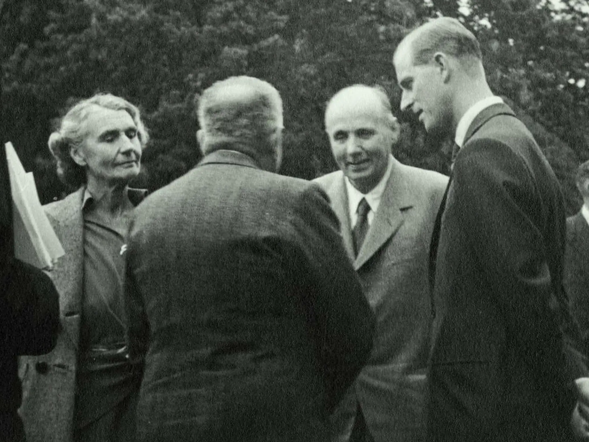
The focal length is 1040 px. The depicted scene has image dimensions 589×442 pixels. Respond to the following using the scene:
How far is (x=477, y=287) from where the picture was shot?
3.16 m

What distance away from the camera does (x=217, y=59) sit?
14.5 metres

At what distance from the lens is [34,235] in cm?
219

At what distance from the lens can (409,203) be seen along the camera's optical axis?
4785 mm

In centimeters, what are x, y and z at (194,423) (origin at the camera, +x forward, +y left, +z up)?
(316, 30, -61)

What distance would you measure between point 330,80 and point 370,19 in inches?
47.1

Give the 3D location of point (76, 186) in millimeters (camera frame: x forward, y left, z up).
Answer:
(4934, 1028, 164)

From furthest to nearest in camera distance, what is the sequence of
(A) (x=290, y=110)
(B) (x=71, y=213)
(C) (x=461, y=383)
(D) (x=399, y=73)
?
(A) (x=290, y=110), (B) (x=71, y=213), (D) (x=399, y=73), (C) (x=461, y=383)

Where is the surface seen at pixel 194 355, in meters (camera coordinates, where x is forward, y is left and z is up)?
(3.19, 0.31, -0.41)

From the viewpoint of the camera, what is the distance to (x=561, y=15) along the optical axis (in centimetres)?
1583

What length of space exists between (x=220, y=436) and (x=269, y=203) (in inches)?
28.9

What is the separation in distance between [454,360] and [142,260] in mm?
1043

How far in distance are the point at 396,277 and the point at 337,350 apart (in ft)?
4.00

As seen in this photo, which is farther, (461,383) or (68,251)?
(68,251)

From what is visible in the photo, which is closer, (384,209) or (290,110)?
(384,209)

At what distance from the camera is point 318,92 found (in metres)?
14.6

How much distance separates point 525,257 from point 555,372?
1.19 feet

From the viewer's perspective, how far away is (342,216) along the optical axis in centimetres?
494

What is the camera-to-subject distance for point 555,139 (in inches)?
585

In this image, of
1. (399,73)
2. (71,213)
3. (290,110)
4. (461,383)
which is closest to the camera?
(461,383)

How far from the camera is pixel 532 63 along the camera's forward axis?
15.3 meters

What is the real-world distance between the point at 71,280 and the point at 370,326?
1488mm
